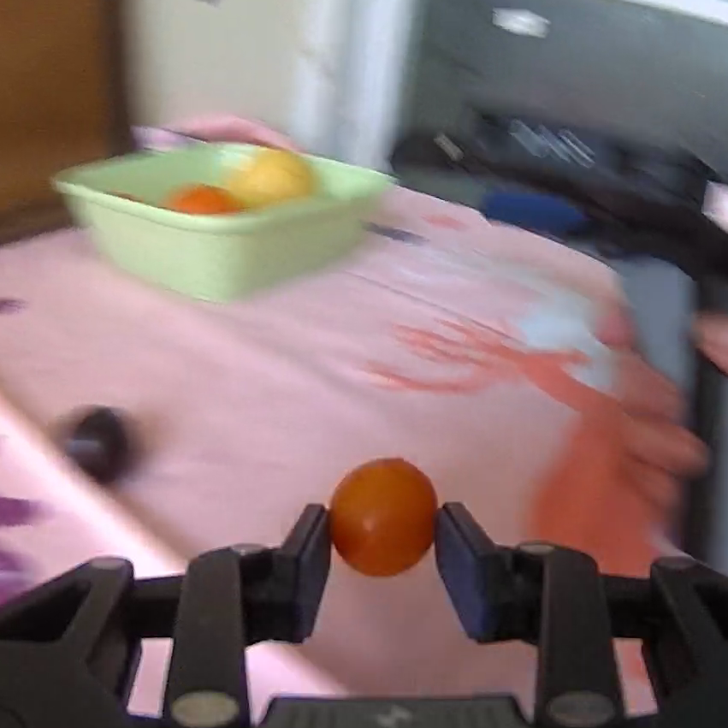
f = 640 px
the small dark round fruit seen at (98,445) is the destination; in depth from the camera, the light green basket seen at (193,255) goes closer
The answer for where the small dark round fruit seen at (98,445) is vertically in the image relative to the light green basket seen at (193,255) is down.
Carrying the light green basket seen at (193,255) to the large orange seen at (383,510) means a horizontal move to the right in the frame.
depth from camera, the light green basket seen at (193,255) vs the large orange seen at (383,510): farther
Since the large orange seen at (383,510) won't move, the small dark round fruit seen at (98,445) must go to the right in the image to meet it.
